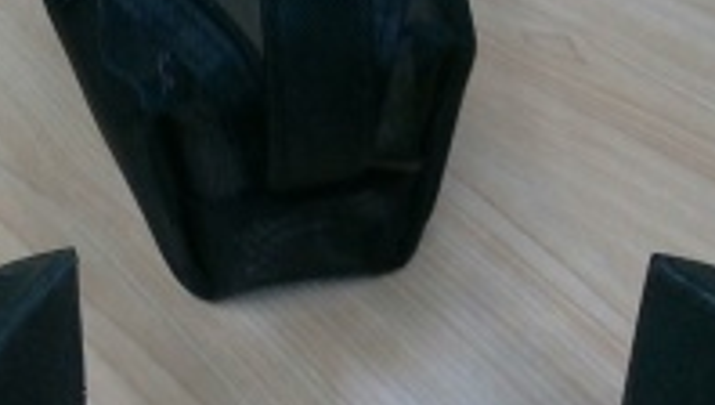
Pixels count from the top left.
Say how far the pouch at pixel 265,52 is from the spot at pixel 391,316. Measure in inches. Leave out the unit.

2.8

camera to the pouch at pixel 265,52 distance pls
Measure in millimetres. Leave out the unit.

138

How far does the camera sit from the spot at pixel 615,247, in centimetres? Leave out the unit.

19.8

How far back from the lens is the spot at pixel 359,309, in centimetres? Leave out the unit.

18.3

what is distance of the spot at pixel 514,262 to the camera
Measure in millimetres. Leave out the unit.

194

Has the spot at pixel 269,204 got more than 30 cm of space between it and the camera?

nope

